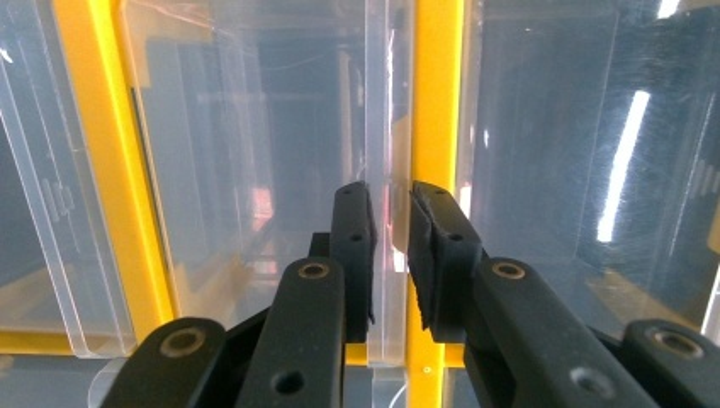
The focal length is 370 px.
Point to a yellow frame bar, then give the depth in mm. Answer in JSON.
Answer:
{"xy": [435, 102], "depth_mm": 96}

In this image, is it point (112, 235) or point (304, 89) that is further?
point (304, 89)

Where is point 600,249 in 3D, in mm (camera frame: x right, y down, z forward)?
(123, 22, 186)

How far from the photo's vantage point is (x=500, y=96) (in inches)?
6.69

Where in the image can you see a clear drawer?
(384, 170)

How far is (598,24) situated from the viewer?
6.27 inches

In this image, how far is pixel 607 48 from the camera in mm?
161

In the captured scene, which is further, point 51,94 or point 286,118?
point 286,118

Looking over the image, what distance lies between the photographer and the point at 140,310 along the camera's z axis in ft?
0.409

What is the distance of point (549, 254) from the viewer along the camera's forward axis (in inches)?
7.40

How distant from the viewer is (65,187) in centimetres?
10.9

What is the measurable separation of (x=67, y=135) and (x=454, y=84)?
0.110 m

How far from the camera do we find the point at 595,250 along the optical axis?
0.611ft

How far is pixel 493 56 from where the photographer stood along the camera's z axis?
0.166m

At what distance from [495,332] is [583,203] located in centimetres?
14.6

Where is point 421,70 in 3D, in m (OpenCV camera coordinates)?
(0.016, -0.034, 0.094)

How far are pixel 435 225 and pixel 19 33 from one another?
11.9cm

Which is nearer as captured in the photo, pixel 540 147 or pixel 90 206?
pixel 90 206

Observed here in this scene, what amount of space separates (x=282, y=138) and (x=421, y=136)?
101 millimetres
